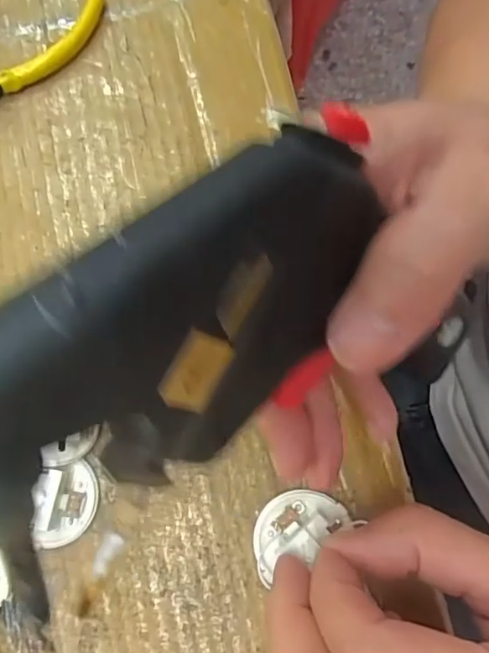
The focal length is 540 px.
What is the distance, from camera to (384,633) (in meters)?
0.140

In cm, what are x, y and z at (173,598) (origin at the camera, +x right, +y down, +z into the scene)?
(-2.9, 10.8, 20.7)

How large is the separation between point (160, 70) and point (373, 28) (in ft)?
3.595

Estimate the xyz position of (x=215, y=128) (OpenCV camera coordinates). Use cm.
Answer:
(-1.5, -9.0, 25.5)

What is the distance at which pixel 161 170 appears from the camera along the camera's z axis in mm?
249

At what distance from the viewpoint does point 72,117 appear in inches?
9.98

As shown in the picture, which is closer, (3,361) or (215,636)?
(3,361)

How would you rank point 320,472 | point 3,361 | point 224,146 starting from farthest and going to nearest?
1. point 224,146
2. point 320,472
3. point 3,361

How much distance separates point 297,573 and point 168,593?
0.058 meters

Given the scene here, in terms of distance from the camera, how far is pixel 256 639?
204 mm

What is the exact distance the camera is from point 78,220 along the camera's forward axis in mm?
241

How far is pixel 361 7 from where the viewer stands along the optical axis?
3.955ft

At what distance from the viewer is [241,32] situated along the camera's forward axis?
266mm

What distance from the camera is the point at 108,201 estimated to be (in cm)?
24.4

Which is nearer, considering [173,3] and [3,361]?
[3,361]

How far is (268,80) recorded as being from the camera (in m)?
0.260

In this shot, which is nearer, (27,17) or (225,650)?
(225,650)

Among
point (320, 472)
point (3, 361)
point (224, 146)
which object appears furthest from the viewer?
point (224, 146)

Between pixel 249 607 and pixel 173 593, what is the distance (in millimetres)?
30

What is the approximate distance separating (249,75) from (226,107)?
0.019m

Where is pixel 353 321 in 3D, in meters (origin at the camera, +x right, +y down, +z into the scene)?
(0.028, -0.001, 0.145)

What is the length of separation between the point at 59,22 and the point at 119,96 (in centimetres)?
5.3

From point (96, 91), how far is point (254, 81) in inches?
2.93
